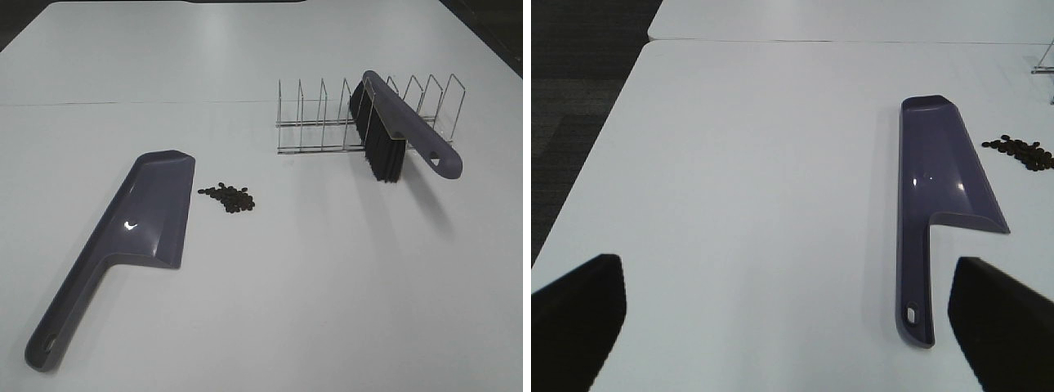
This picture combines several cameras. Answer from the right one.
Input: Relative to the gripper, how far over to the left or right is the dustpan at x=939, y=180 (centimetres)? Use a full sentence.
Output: The horizontal offset in the image from the tool tip to the dustpan at x=939, y=180 is 17.3cm right.
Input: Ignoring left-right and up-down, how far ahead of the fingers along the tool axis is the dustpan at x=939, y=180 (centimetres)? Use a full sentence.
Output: Along the gripper's pointing direction, the dustpan at x=939, y=180 lies ahead of the fingertips by 32.3cm.
